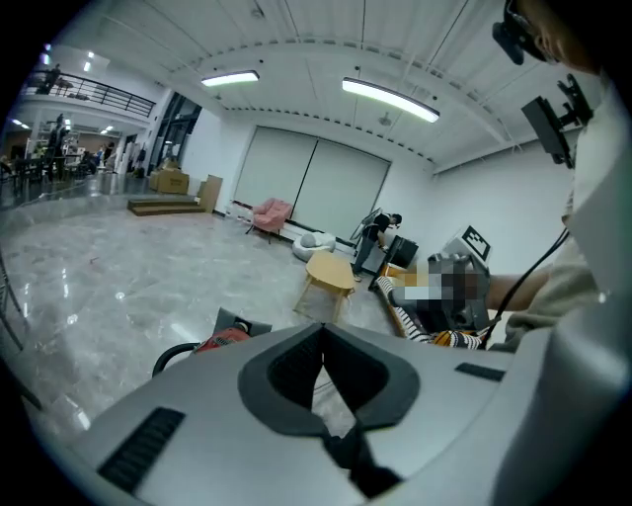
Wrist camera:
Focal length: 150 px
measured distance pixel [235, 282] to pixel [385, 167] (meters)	3.64
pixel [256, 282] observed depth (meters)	1.63
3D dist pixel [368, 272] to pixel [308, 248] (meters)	1.56
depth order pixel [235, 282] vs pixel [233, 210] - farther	pixel [233, 210]
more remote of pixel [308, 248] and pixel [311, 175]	pixel [311, 175]
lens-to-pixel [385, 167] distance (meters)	3.00
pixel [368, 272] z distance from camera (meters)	3.34
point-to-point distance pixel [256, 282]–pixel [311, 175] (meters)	2.72
